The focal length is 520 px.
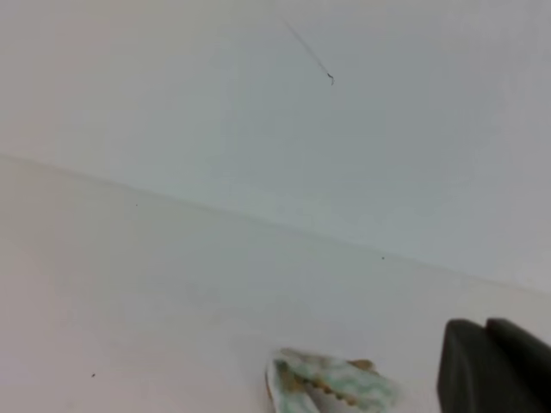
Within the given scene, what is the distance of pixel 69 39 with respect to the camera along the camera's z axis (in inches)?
21.76

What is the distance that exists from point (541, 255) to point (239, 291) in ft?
1.020

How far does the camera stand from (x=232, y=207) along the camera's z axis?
62.2 centimetres

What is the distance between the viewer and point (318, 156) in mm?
550

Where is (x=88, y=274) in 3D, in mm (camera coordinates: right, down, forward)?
(-171, 51, 505)

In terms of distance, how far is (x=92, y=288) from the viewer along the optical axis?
49.1cm

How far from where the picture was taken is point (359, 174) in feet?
1.796

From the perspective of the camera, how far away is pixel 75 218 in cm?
57.0

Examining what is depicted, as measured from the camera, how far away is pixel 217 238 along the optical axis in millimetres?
580

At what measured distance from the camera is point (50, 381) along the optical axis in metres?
0.410

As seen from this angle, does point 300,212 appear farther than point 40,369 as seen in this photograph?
Yes

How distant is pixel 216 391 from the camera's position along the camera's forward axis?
0.429m

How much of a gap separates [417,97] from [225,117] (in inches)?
7.72

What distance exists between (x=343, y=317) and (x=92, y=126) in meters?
0.361

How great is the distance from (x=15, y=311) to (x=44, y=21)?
30.1 centimetres

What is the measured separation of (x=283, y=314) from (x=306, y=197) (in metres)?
0.145

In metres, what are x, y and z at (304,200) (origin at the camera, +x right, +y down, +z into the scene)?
(0.043, -0.024, 0.589)

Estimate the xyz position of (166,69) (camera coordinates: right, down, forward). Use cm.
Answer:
(-10.2, -15.7, 54.2)

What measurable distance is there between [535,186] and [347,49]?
0.722 ft
